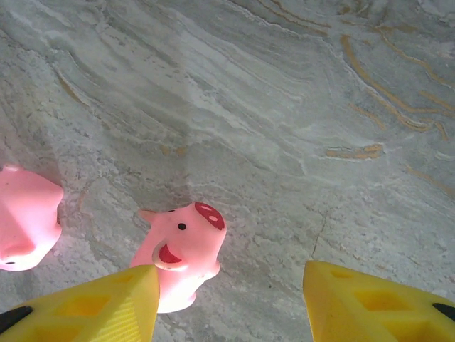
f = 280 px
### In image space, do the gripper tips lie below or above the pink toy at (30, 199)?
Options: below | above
below

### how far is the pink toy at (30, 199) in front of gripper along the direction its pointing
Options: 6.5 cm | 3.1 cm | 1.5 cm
3.1 cm

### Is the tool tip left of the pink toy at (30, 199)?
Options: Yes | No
No

